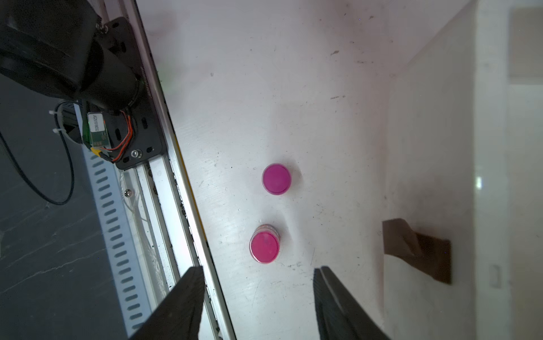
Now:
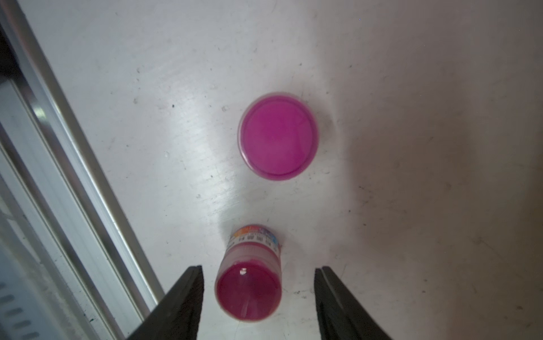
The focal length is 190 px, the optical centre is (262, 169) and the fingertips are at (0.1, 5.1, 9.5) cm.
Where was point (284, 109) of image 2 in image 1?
[278, 168]
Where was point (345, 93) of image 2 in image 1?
[306, 163]
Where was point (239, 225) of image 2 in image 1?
[259, 224]
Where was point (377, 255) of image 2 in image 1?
[330, 242]
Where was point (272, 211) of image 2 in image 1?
[275, 216]
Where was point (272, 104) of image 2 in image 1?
[274, 167]
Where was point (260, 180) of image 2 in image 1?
[269, 201]
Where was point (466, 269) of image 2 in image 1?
[377, 250]
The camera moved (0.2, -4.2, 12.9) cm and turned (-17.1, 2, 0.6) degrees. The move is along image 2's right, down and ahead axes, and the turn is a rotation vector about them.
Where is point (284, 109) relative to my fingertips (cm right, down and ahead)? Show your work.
Same point in image 1: (278, 168)
Lens distortion: small
With the camera's turn undone = (278, 168) rotated by (17.1, -2, -0.6) degrees = (272, 109)
Shift in x = 272 - 284 = -12 px
Pixels from centre = 272 - 262 = 10 px
Depth = (focal length × move right - pixels from centre × move ahead) / shift = (190 × 0.2 - 10 × 12.9) / (-12) = (38 - 129) / (-12) = -91 / (-12) = 7.6 cm
Right of the camera ≈ 0.9 cm
Down from the camera ≈ -2.2 cm
From the fingertips = (right, down, depth) - fingertips = (0.9, -2.2, 7.6) - (0.1, 5.1, 9.5) = (0.8, -7.3, -1.9) cm
Between the fingers? no
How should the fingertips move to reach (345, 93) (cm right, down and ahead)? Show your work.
Same point in image 1: (306, 163)
Lens distortion: small
With the camera's turn undone = (306, 163) rotated by (17.1, -2, -0.6) degrees = (301, 104)
Shift in x = 301 - 345 = -44 px
Pixels from centre = 301 - 262 = 39 px
Depth = (focal length × move right - pixels from centre × move ahead) / shift = (190 × 0.2 - 39 × 12.9) / (-44) = (38 - 503.1) / (-44) = -465.1 / (-44) = 10.6 cm
Right of the camera ≈ 4.6 cm
Down from the camera ≈ -3.9 cm
From the fingertips = (right, down, depth) - fingertips = (4.6, -3.9, 10.6) - (0.1, 5.1, 9.5) = (4.5, -9.0, 1.1) cm
Between the fingers? no
